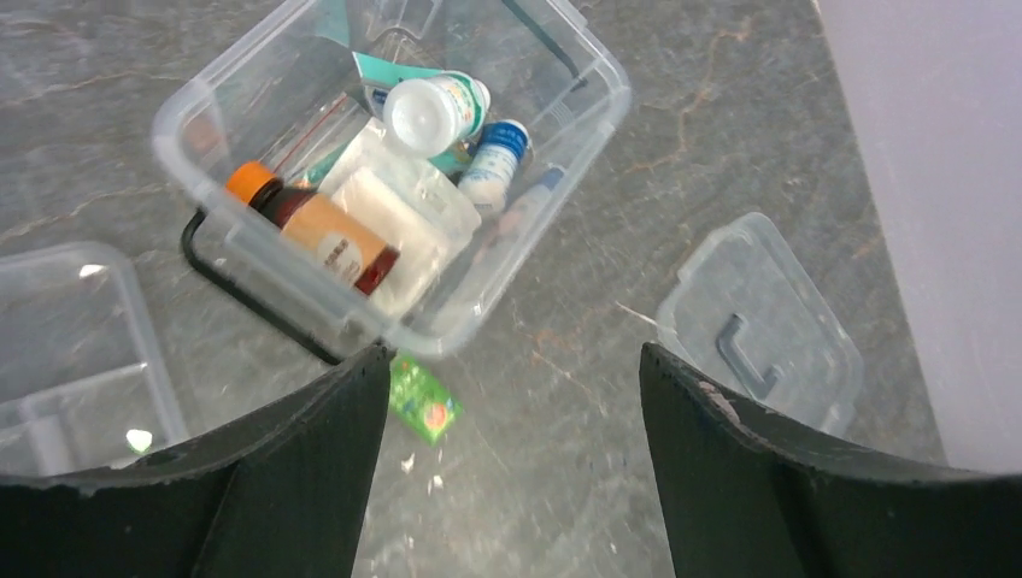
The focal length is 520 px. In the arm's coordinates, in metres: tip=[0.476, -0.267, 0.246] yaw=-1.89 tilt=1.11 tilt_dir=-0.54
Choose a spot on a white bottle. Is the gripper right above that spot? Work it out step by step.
White bottle: pixel (438, 105)
Where the gripper would land: (379, 372)
Gap right in the image ≈ 0.014 m
Gap up in the image ≈ 0.155 m
Image right, in the arm's axes = (cos(yaw), sin(yaw)) = (cos(-1.89), sin(-1.89)) = (-0.314, -0.949)
Image up, in the arm's axes = (-sin(yaw), cos(yaw)) = (0.949, -0.314)
Move = gap right × image right + gap up × image up = 0.014 × (-0.314, -0.949) + 0.155 × (0.949, -0.314) = (0.143, -0.062) m
New position = tip + move = (0.476, -0.267) + (0.143, -0.062) = (0.619, -0.329) m
Length of the move = √(0.143² + (-0.062)²) = 0.156 m
Lined up (within 0.02 m)? 0.156 ≥ 0.02, so no
